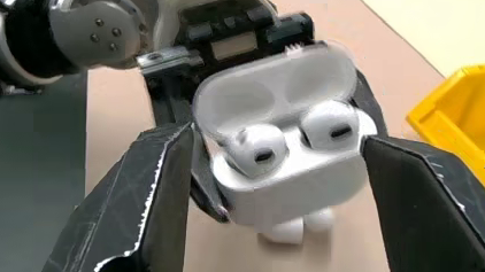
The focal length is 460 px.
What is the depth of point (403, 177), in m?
0.081
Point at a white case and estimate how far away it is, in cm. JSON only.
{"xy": [272, 90], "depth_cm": 14.0}
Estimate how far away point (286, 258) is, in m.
0.301
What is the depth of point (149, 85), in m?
0.179
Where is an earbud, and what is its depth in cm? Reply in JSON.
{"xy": [329, 125], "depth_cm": 13.4}
